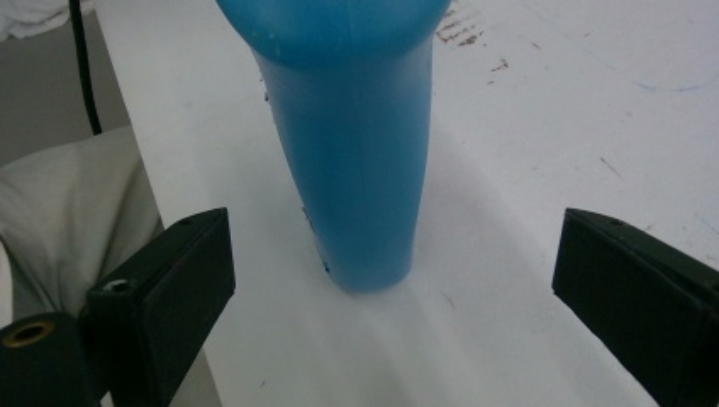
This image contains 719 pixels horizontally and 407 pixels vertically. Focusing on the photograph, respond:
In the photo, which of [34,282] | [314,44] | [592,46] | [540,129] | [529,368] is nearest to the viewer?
[314,44]

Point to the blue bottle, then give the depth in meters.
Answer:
[356, 160], 0.090 meters

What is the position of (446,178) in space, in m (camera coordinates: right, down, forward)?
(0.051, -0.014, 0.213)

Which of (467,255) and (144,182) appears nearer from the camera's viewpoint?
(467,255)

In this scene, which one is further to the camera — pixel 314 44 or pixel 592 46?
pixel 592 46

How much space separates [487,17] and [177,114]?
0.240m

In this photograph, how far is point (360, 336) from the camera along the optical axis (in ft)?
0.573

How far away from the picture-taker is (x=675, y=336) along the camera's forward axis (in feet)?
0.211

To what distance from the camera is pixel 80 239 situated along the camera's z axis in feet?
1.260

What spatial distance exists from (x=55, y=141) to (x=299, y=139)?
56.40 inches

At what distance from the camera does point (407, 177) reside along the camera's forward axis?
0.346 feet

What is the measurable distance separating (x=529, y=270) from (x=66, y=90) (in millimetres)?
1594

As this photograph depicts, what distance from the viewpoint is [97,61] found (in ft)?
4.319

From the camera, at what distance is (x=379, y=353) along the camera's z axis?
0.170 m

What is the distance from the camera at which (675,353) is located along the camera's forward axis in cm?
6.5

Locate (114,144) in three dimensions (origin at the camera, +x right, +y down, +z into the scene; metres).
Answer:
(-0.276, -0.066, 0.413)

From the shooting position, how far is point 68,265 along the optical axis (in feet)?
1.240

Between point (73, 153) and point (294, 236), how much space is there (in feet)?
1.140
